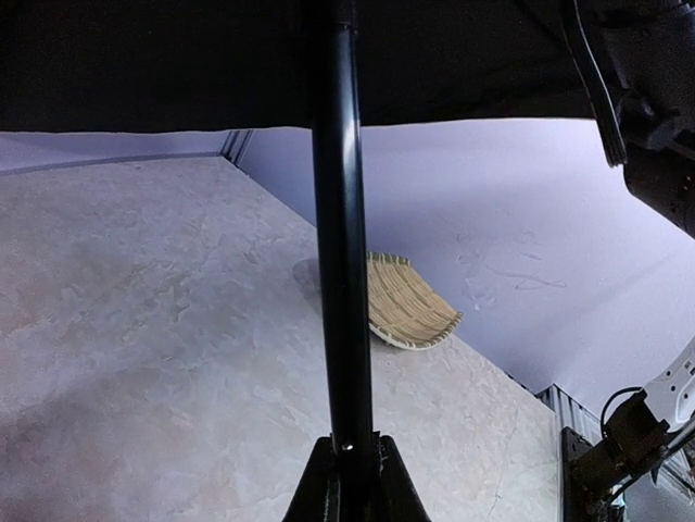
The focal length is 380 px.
- Along the viewing direction, how far away is pixel x=33, y=375 in millimetres? No need to be exact.
- 187 millimeters
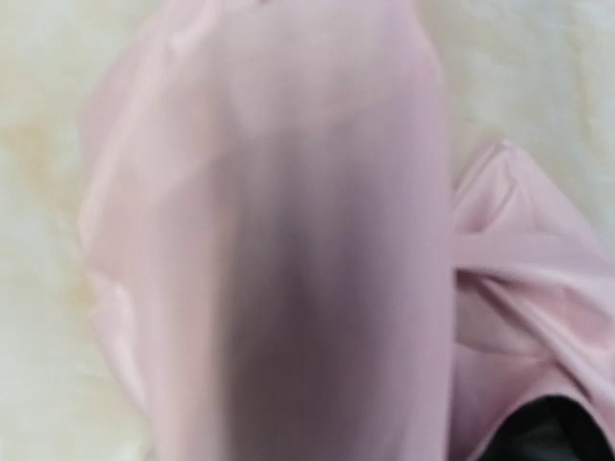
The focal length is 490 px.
- Along the viewing direction, how far away is pixel x=21, y=290 in millimetres? No need to be exact.
- 102 millimeters
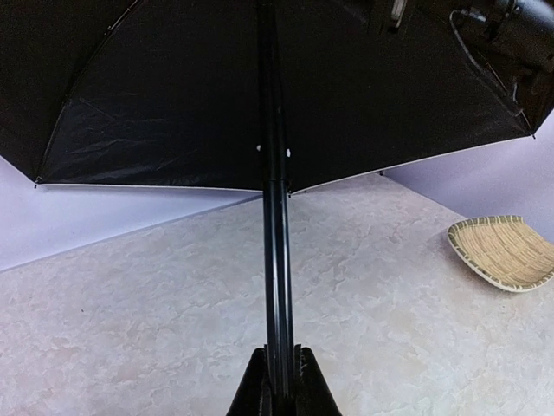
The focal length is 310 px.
- Along the viewing direction, how far away is pixel x=257, y=275 in millimetres? No need to be exact.
- 391 millimeters
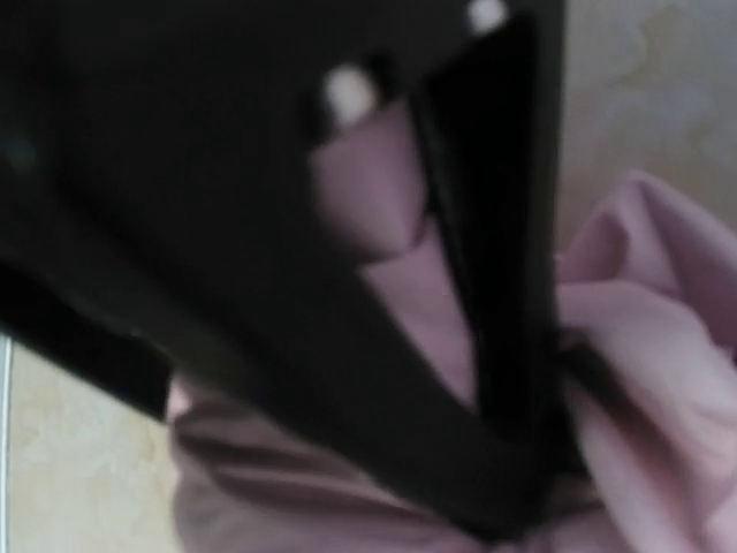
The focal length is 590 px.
- Along the viewing direction, how far away is pixel x=114, y=485 in millimetres? No need to be exact.
- 164 millimeters
